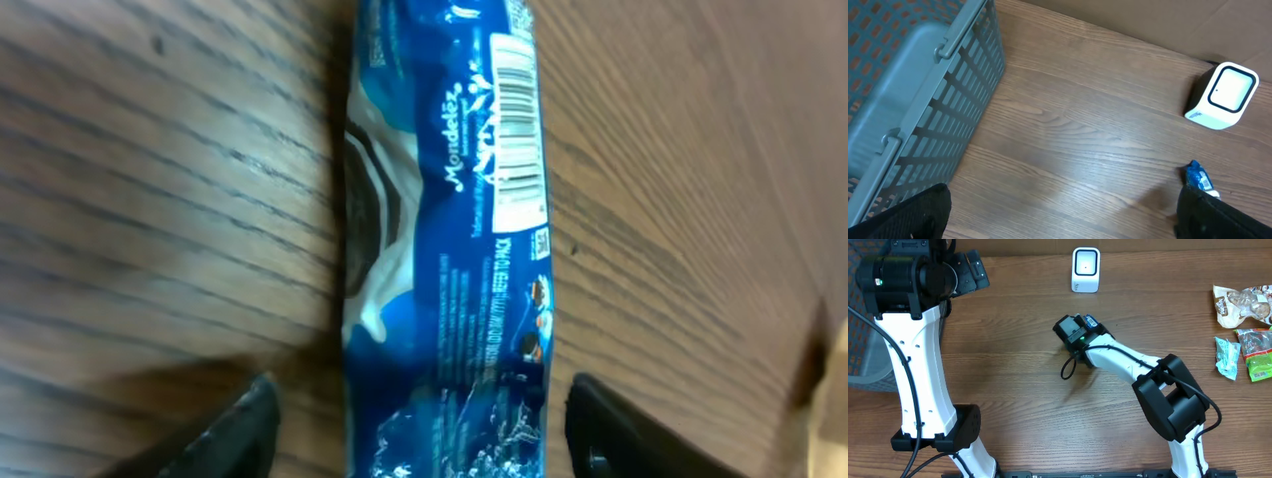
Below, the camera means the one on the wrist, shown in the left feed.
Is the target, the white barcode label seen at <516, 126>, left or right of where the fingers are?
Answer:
Right.
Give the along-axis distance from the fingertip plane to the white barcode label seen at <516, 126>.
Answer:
Around 0.7 in.
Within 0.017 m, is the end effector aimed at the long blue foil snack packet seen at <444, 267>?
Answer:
No.
